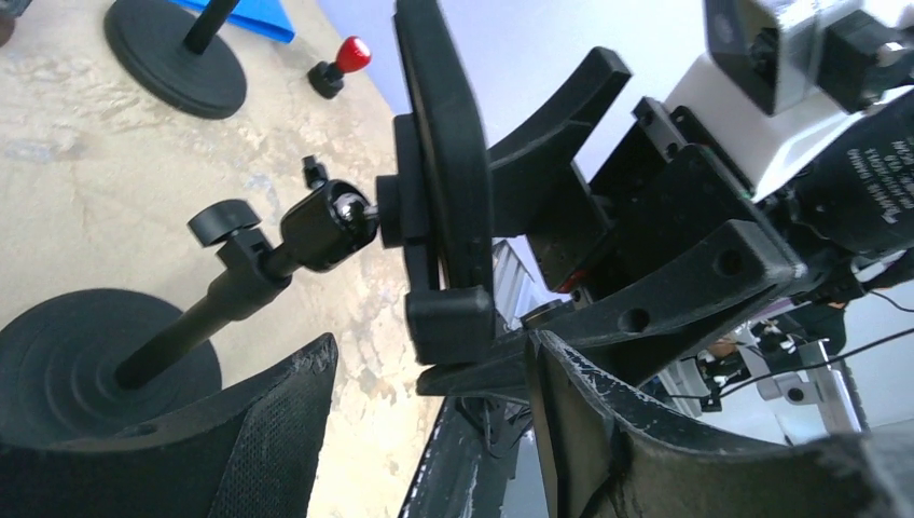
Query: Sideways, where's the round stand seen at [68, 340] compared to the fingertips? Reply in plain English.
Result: 0.199 m left to line up with the round stand seen at [68, 340].
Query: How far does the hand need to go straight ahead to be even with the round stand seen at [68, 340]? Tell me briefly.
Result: Roughly 0.050 m ahead of the tips.
